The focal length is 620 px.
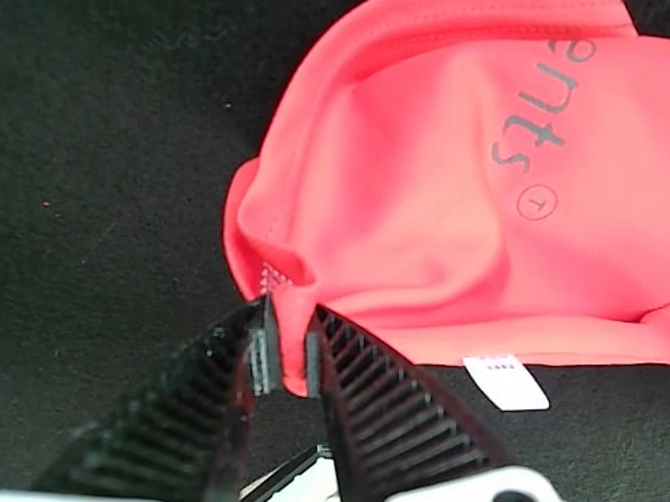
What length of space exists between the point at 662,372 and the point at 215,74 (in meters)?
0.192

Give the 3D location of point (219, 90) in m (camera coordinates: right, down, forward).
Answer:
(-0.037, -0.051, 0.196)

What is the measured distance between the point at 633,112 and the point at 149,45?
0.147 meters

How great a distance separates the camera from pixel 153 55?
191 mm

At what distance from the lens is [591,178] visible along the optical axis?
0.605 ft

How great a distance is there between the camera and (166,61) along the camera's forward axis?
0.192 metres

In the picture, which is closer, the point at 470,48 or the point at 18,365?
the point at 470,48

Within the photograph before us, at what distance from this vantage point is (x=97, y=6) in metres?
0.185

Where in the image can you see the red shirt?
(467, 184)

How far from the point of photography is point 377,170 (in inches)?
7.01

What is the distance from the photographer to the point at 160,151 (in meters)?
0.203

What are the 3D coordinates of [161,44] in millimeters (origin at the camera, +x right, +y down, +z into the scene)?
(-53, -64, 190)

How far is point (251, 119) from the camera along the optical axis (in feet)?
0.655

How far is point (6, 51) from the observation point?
7.50 inches

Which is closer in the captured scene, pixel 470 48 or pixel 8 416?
pixel 470 48

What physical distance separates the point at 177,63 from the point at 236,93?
0.065 ft

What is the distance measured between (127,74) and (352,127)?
7.4cm
